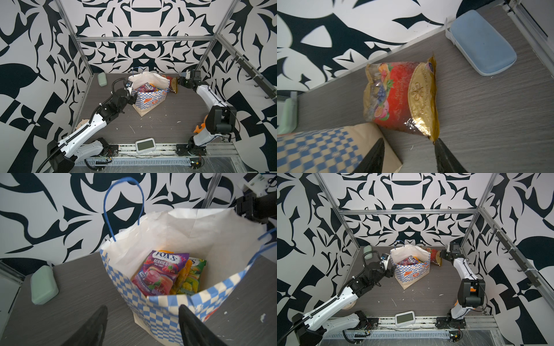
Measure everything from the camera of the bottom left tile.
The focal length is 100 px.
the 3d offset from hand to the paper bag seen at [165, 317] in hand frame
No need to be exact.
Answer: 36 millimeters to the right, 58 millimeters down, 32 millimeters forward.
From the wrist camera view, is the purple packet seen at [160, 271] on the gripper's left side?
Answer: No.
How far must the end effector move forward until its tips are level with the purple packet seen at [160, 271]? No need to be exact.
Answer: Approx. 166 millimeters.
